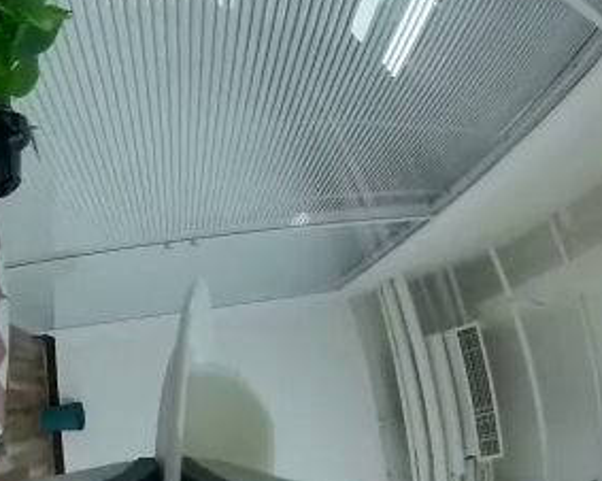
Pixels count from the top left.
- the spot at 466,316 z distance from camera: 2.596 metres
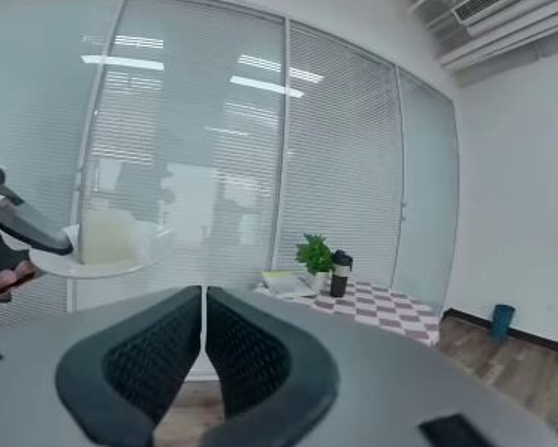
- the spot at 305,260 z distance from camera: 1.129 metres
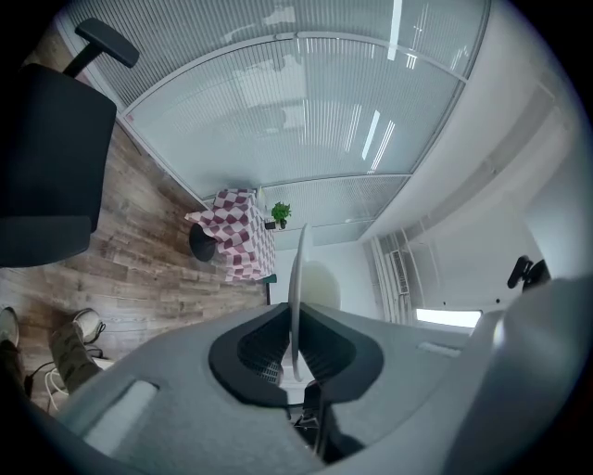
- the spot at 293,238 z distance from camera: 2.713 metres
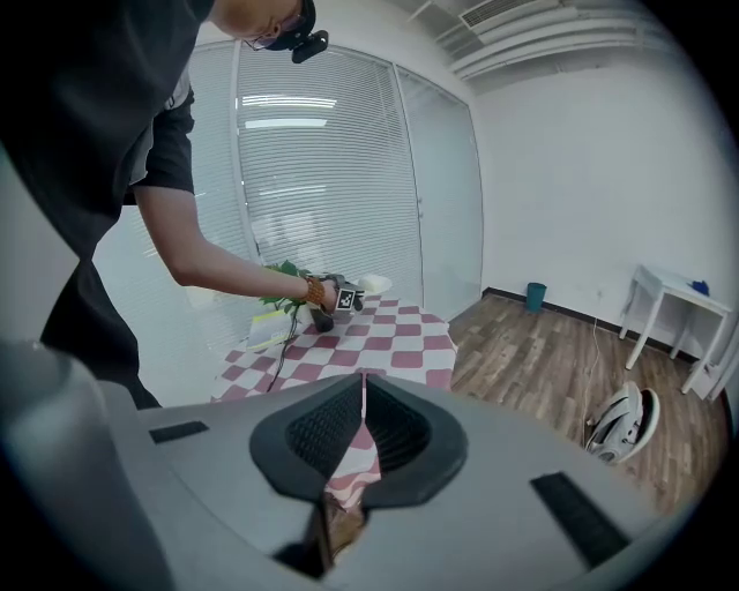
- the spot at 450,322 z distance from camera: 1.691 metres
